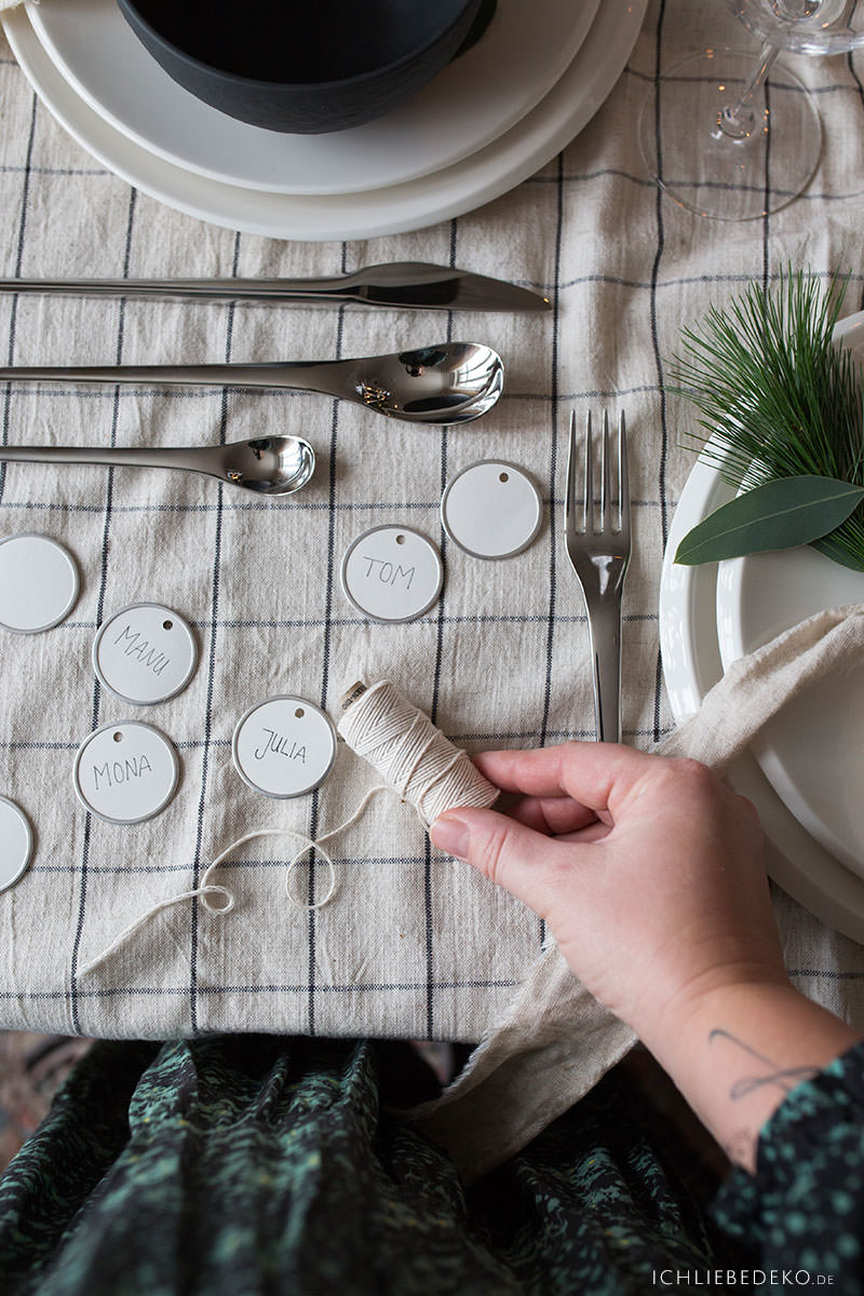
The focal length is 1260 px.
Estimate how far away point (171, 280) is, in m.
0.485
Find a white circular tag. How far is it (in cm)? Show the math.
Position in the image: (125, 771)
Opposite edges: (76, 786), (176, 757)
Size in pixels = √((176 − 76)² + (786 − 757)²) = 104 px
Physical size ≈ 3.8 cm
Depth = focal length × physical size ÷ size in pixels = 1260 × 3.8 ÷ 104 = 46.0 cm
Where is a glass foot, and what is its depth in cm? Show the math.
Position in the image: (720, 153)
Opposite edges: (643, 109), (818, 164)
Size in pixels = √((818 − 643)² + (164 − 109)²) = 183 px
Physical size ≈ 7.4 cm
Depth = focal length × physical size ÷ size in pixels = 1260 × 7.4 ÷ 183 = 51.0 cm
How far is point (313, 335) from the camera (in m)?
0.491
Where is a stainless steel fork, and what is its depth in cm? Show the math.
Position in the image: (599, 562)
Opposite edges: (590, 410), (608, 740)
Size in pixels = √((608 − 590)² + (740 − 410)²) = 330 px
Physical size ≈ 12.1 cm
Depth = focal length × physical size ÷ size in pixels = 1260 × 12.1 ÷ 330 = 46.2 cm
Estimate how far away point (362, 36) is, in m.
0.484
